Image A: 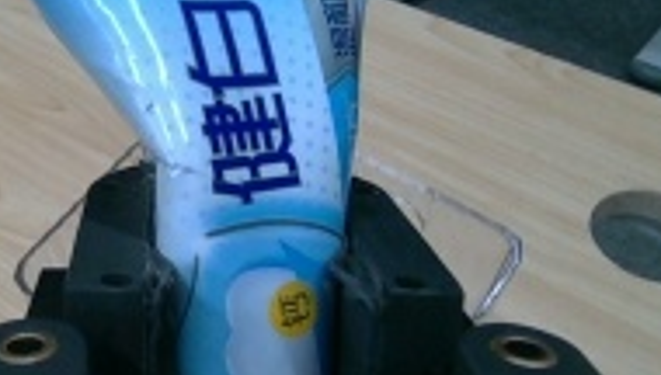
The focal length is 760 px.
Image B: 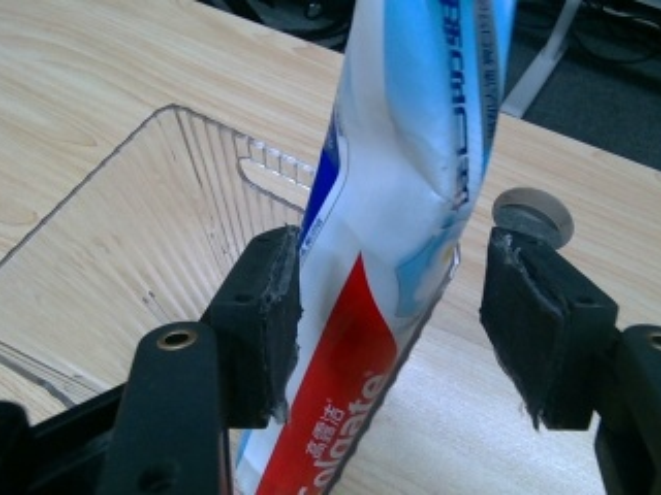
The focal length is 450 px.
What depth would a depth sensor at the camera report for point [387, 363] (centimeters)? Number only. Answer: 11.3
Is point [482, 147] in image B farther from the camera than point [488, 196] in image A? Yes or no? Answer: no
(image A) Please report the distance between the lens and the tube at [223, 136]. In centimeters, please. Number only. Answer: 8.7
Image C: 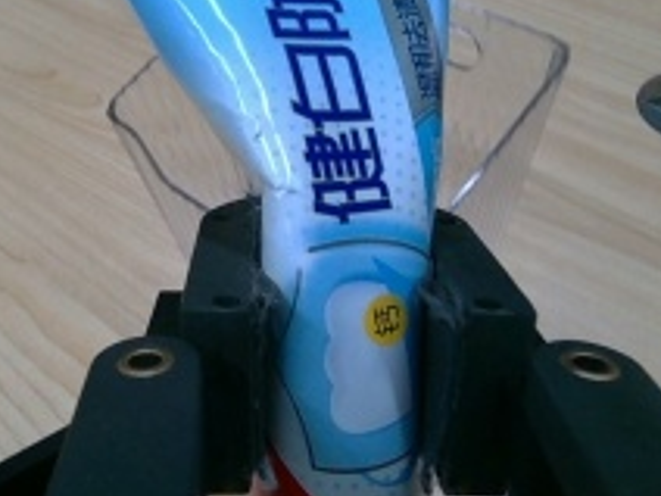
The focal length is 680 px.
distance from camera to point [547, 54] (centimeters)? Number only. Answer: 19.3
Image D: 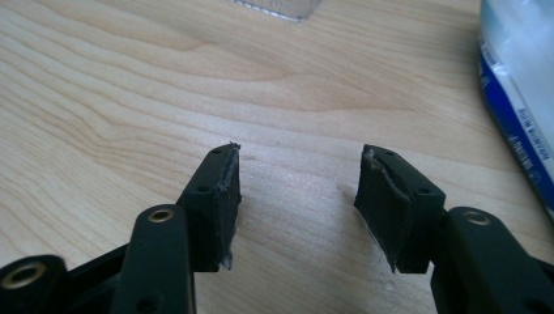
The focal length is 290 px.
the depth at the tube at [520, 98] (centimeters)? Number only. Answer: 11.3
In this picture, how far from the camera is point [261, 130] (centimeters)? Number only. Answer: 12.7
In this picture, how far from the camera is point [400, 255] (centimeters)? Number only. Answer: 7.4
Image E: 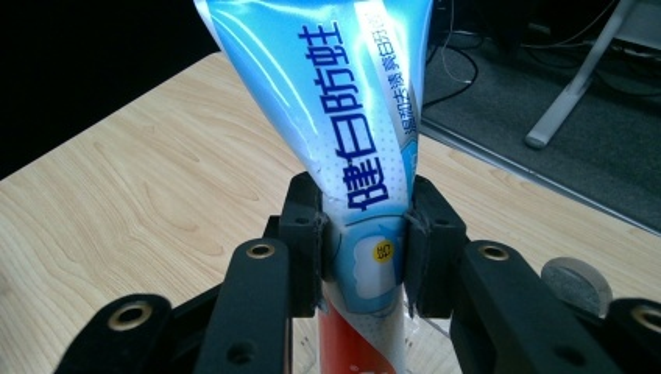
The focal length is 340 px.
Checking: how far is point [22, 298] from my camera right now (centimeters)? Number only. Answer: 30.2
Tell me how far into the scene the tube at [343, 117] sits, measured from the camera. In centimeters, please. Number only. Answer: 8.6
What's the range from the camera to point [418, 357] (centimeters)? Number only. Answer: 24.6
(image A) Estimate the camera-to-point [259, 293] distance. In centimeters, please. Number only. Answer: 8.6
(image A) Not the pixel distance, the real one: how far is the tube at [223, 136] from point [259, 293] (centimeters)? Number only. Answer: 1.8
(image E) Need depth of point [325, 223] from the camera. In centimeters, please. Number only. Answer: 8.5
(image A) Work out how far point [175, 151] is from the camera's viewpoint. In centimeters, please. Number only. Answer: 8.5
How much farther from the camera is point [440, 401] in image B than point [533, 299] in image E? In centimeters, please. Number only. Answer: 15.2
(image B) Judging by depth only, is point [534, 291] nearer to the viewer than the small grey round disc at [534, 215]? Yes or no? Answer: yes
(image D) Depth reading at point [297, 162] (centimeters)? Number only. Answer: 11.9
